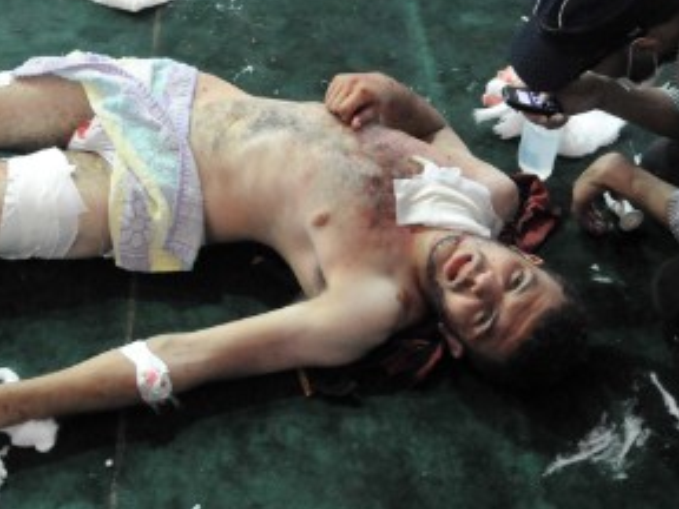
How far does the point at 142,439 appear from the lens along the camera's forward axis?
83.0 inches

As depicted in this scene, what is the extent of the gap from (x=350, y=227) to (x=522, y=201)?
66cm

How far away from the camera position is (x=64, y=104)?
2.37m

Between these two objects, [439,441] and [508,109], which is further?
[508,109]

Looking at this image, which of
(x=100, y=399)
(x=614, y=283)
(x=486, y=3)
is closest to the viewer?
(x=100, y=399)

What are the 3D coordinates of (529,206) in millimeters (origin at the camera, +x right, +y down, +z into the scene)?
(475, -123, 2687)

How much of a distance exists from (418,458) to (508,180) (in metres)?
0.69

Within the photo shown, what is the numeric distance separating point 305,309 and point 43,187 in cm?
63

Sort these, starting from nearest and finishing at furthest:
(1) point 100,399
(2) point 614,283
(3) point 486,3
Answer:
(1) point 100,399
(2) point 614,283
(3) point 486,3

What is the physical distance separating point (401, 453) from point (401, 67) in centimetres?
135

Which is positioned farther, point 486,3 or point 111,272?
point 486,3

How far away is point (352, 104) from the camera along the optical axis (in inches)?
93.3

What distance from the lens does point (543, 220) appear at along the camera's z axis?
2.70 m

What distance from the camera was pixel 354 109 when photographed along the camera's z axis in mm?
2377

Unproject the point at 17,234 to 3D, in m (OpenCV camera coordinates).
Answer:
(-0.71, -0.04, 2.22)

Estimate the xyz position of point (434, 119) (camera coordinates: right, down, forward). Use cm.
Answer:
(23, -33, 253)

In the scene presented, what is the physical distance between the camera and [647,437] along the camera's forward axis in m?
2.33

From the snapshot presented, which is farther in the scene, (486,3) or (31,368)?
(486,3)

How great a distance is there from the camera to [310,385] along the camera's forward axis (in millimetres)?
2254

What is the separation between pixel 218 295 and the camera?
2.40m

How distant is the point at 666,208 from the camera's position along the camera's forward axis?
241 cm

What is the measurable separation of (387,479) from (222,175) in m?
0.75

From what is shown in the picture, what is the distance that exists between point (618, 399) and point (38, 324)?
1309 millimetres
